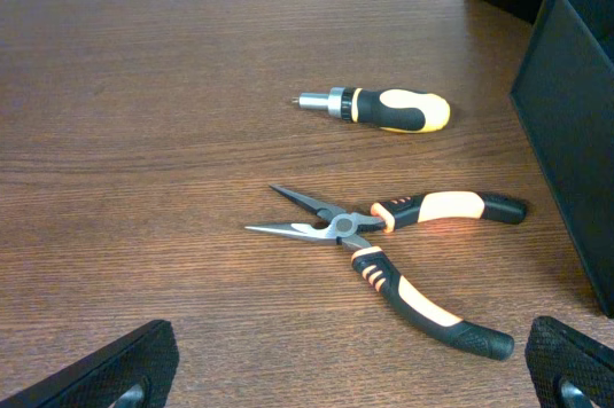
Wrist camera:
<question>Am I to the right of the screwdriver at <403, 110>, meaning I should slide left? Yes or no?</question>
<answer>no</answer>
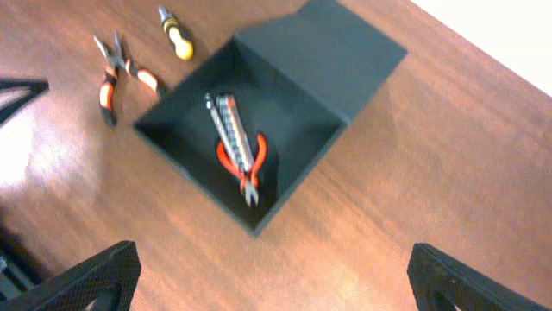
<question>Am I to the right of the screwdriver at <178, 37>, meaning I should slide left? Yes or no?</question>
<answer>yes</answer>
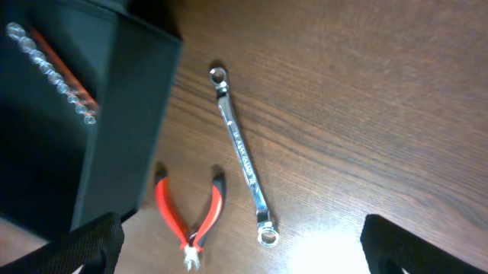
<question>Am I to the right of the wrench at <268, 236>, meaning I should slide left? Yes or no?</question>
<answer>no</answer>
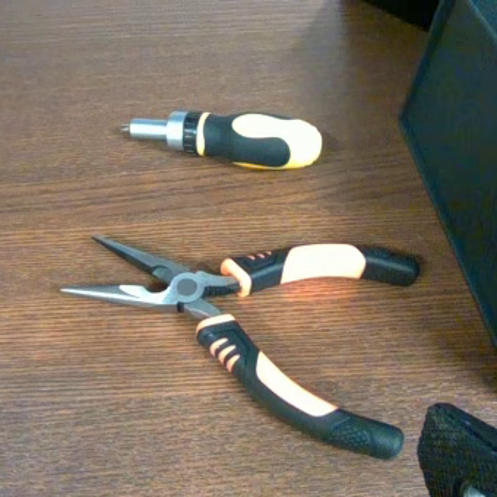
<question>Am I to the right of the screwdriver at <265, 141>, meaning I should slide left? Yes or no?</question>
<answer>no</answer>
